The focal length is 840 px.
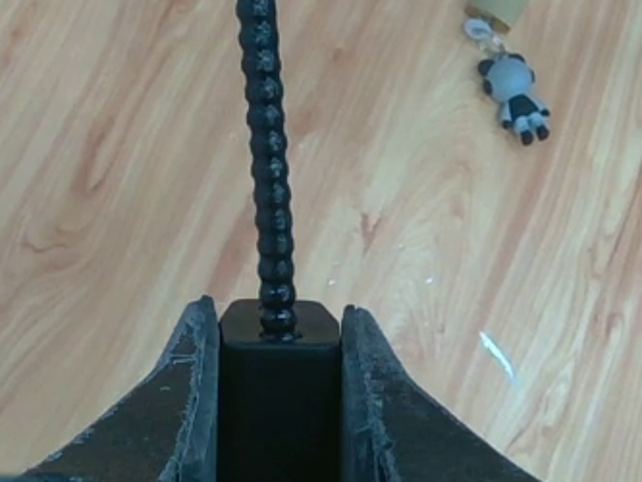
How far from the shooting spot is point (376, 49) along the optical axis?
1.665 feet

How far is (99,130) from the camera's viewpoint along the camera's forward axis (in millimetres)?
479

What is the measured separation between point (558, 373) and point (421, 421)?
0.389 meters

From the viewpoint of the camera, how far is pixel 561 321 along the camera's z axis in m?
0.469

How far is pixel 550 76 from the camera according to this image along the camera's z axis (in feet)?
1.676

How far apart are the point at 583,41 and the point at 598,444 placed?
24.3 centimetres

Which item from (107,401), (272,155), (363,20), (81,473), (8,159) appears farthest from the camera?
(363,20)

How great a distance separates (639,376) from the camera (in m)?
0.464

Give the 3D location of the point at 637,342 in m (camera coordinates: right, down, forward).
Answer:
(0.175, 0.056, 0.469)

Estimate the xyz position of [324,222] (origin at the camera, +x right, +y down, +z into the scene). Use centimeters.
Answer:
(0.2, -1.1, 47.5)

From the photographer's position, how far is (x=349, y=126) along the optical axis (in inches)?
19.37

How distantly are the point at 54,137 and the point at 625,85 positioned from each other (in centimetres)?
34.4

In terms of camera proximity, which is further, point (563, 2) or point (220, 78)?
point (563, 2)

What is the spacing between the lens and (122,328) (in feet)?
1.473

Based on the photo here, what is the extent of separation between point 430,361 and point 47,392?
20.5 centimetres

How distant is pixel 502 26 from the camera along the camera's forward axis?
1.664 ft

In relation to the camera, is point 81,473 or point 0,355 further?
point 0,355

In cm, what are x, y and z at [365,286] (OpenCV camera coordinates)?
(2.4, 2.5, 46.6)

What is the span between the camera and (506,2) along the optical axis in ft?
1.668

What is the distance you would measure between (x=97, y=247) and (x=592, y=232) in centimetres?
28.2

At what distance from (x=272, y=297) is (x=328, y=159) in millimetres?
364

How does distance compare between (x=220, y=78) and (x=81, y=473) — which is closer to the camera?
(x=81, y=473)

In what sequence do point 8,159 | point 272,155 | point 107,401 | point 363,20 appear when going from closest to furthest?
point 272,155, point 107,401, point 8,159, point 363,20
